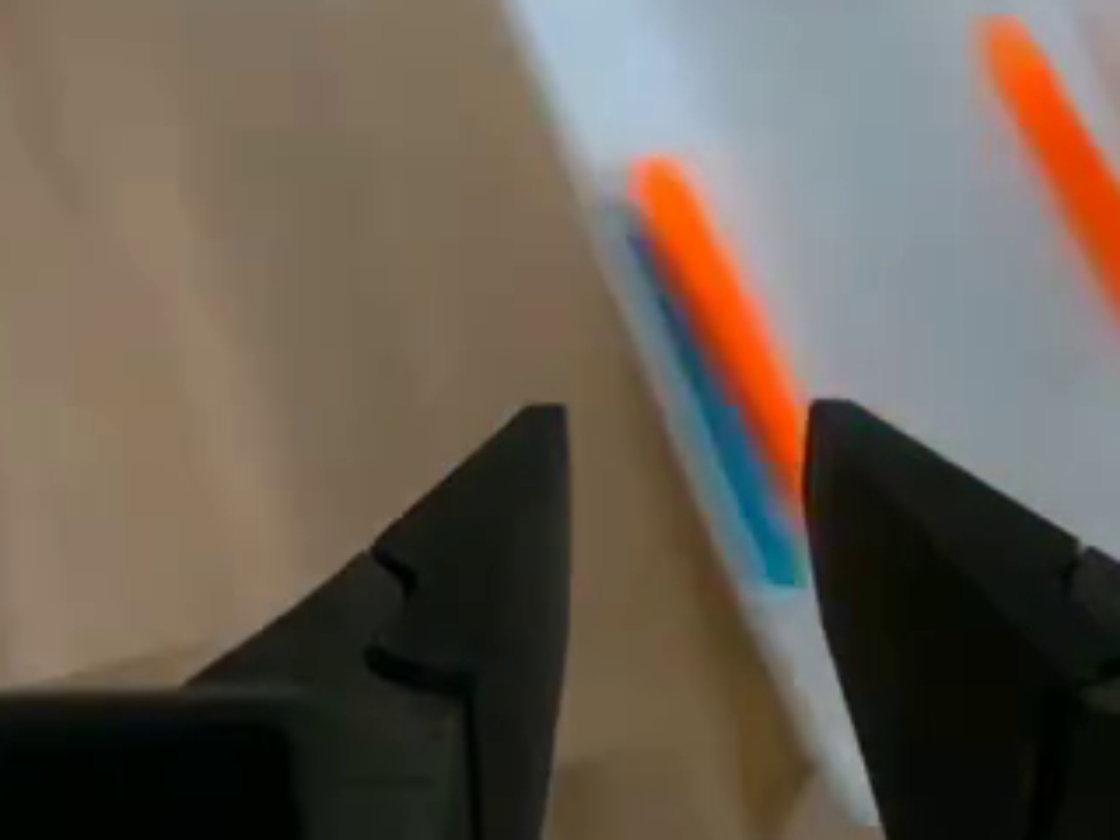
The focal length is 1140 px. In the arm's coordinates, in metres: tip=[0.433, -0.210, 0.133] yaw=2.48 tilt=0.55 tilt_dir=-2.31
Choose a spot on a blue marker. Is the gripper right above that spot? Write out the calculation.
Blue marker: pixel (719, 425)
Where the gripper would land: (607, 464)
Gap right in the image: about 0.022 m
Gap up in the image: about 0.009 m
Image right, in the arm's axes = (cos(yaw), sin(yaw)) = (cos(2.48), sin(2.48)) = (-0.789, 0.614)
Image up, in the arm's axes = (-sin(yaw), cos(yaw)) = (-0.614, -0.789)
Move = gap right * image right + gap up * image up = 0.022 * (-0.789, 0.614) + 0.009 * (-0.614, -0.789) = (-0.023, 0.006) m
Target = tip + move = (0.433, -0.210) + (-0.023, 0.006) = (0.410, -0.204) m
Distance to move = sqrt((-0.023)^2 + 0.006^2) = 0.024 m
Lined up (within 0.02 m)? 0.024 >= 0.02, so no
